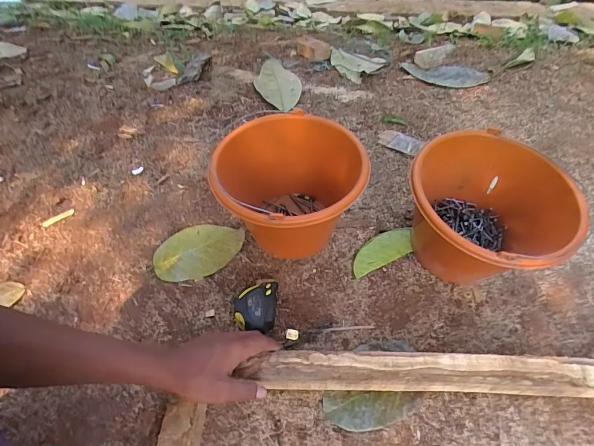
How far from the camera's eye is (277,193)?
0.73 metres

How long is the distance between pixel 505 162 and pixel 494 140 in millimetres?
45

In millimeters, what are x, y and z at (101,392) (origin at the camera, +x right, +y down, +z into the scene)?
(-280, 242, 520)

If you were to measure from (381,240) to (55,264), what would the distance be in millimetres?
590

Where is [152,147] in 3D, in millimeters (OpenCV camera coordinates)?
(-333, -175, 840)

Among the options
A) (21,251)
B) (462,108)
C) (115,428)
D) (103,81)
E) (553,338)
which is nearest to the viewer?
(115,428)

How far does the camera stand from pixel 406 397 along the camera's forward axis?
20.29 inches

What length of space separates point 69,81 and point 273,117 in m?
0.75

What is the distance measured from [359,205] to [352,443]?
41.0 centimetres

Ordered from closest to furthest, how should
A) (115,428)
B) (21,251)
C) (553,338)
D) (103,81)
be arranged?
(115,428), (553,338), (21,251), (103,81)

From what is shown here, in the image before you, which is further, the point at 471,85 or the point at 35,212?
the point at 471,85

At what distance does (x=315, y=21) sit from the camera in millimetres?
2289

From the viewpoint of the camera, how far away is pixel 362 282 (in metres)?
0.63

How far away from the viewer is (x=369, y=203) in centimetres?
73.0

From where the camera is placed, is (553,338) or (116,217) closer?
(553,338)

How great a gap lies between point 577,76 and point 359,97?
63.5 centimetres

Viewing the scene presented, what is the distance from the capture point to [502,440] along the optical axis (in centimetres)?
48.1

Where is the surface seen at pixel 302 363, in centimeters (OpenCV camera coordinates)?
(0.8, 18.9, 48.9)

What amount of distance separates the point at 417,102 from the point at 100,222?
80.6 cm

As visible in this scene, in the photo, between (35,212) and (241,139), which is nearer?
(241,139)

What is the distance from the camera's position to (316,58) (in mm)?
1140

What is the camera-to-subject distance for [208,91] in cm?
98.6

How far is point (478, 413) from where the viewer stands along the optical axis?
501 mm
